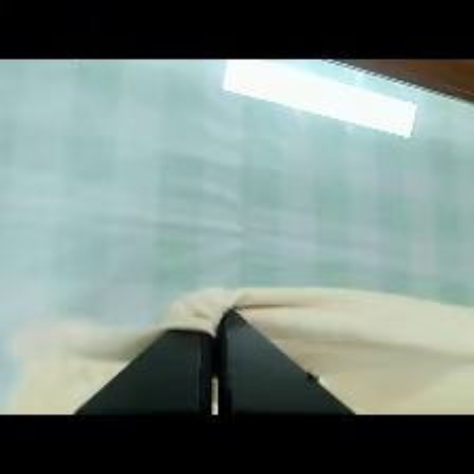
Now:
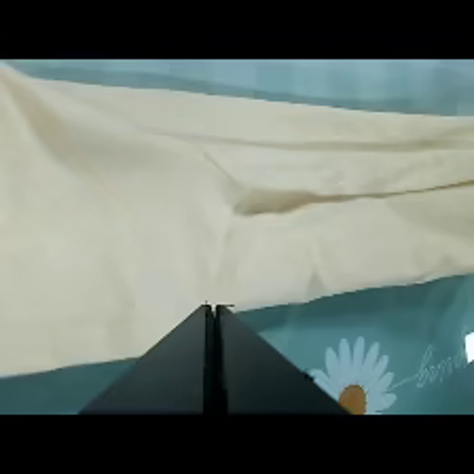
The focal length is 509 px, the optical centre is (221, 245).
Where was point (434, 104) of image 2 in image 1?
out of view
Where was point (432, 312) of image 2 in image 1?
out of view
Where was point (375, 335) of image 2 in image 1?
out of view
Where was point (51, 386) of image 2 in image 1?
out of view
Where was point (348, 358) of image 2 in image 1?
out of view
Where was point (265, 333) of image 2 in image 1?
out of view
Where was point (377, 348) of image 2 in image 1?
out of view
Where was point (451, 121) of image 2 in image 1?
out of view
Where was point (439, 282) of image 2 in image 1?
out of view
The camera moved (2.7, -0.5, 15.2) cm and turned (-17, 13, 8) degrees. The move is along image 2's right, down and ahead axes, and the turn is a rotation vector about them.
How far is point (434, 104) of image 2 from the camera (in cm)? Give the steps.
Same point in image 1: out of view, so can't triangulate
Depth ≈ 52.2 cm
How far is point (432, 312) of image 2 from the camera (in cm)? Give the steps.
Same point in image 1: out of view, so can't triangulate
Depth ≈ 51.1 cm
